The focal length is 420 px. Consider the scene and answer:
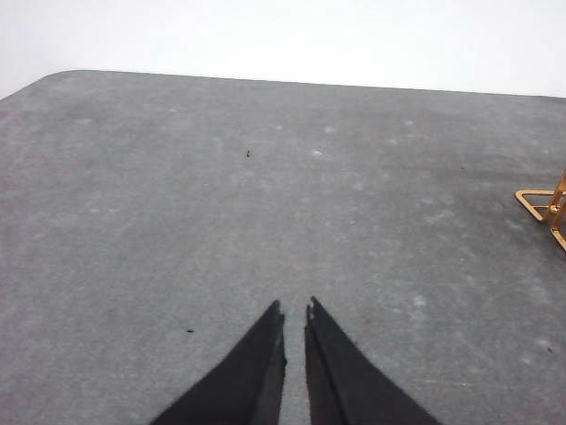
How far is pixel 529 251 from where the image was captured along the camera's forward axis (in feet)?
1.11

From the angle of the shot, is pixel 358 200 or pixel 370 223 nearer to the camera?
pixel 370 223

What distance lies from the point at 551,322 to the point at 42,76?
79.6 centimetres

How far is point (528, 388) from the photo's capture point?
0.760 feet

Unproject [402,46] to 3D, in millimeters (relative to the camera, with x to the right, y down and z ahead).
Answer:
(192, -266, 666)

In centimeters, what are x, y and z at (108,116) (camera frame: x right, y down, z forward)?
(-22.4, -12.4, 54.6)

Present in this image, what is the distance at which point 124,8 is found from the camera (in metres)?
0.66

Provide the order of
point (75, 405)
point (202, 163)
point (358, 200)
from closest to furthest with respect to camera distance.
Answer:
point (75, 405)
point (358, 200)
point (202, 163)

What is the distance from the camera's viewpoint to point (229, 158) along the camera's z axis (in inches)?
17.99

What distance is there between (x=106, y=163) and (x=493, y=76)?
2.003 feet

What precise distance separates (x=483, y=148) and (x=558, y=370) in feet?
1.07

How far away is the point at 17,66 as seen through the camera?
2.343 feet

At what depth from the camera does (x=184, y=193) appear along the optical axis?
0.39 metres

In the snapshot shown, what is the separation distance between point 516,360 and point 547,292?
7.6 centimetres

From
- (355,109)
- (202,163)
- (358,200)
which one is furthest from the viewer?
(355,109)

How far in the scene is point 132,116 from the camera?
1.804ft

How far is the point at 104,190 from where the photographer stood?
392 mm

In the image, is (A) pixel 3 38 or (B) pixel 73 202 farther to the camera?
(A) pixel 3 38

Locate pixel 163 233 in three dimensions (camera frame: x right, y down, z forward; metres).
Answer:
(-0.097, 0.017, 0.340)

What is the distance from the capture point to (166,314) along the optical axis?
0.27m

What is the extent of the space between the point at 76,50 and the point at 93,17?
0.06m

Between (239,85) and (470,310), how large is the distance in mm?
528
